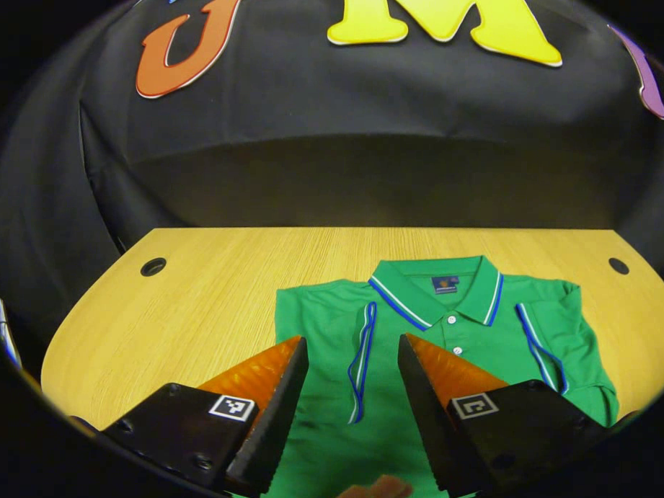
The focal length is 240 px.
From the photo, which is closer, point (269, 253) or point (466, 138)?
point (466, 138)

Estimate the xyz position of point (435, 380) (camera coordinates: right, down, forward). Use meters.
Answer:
(0.044, 0.067, 0.079)

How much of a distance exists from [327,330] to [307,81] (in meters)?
0.332

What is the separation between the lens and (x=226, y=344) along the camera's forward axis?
8.16 inches

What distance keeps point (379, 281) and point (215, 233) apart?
31.8cm

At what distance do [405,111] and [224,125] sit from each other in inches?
9.59

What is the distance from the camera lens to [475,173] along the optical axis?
0.259 m

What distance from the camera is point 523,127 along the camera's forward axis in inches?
7.26

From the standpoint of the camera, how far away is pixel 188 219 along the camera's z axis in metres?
0.379

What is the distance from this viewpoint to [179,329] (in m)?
0.219

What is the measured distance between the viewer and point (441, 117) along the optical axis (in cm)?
20.8

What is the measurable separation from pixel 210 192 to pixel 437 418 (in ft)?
1.317

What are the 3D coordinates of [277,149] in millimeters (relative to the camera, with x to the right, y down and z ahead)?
(-74, -148, 274)

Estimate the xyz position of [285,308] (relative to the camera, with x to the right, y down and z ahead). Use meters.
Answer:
(-0.052, 0.074, 0.245)

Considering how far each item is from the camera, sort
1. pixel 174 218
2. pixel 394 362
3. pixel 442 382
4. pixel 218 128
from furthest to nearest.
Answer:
1. pixel 174 218
2. pixel 218 128
3. pixel 394 362
4. pixel 442 382

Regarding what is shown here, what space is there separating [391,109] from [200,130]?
0.902 ft

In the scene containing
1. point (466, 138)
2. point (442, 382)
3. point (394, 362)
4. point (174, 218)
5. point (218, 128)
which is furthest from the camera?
point (174, 218)

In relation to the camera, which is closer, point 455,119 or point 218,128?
point 455,119

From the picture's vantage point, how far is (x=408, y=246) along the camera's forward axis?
327 mm

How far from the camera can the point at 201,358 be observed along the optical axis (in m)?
0.191

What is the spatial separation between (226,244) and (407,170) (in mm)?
313

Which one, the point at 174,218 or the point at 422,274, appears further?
the point at 174,218

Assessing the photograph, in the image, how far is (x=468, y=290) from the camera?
23.6 cm
